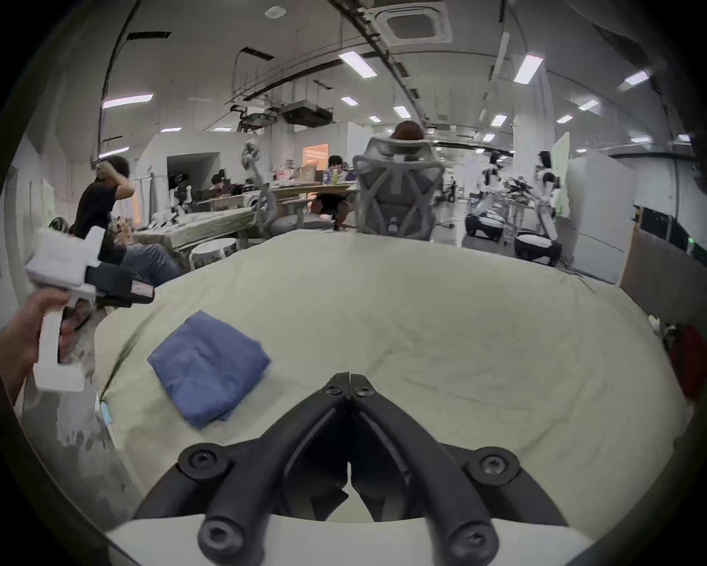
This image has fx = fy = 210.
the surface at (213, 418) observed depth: 0.2 meters
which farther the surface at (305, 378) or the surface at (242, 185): the surface at (242, 185)
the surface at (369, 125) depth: 6.1 meters
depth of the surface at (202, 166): 5.0 meters
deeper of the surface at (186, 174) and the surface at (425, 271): the surface at (186, 174)
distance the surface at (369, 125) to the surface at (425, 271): 7.8 meters
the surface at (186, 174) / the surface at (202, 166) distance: 0.8 meters
